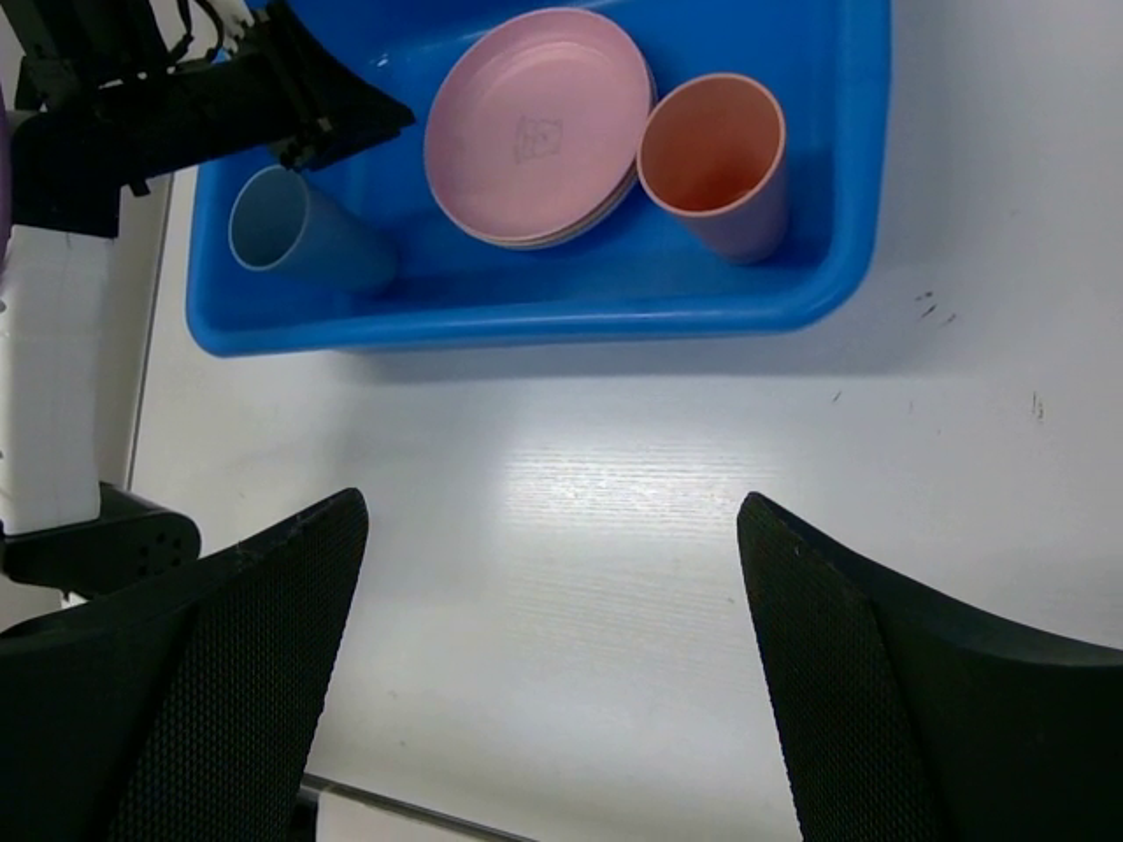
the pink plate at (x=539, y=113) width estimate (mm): 200
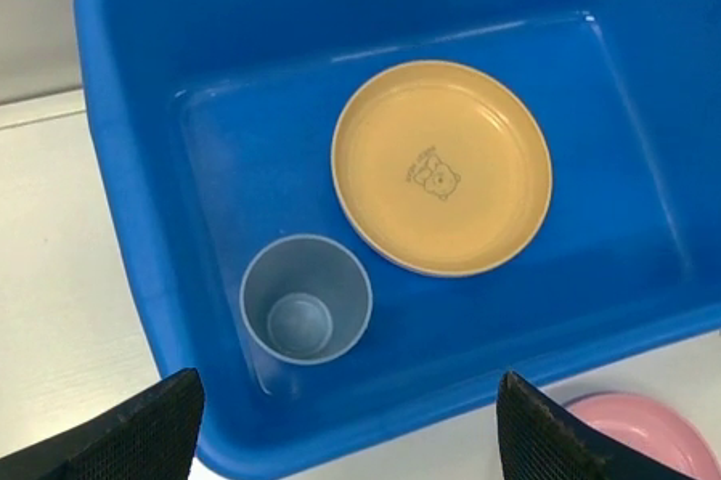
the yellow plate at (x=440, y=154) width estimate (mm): 196
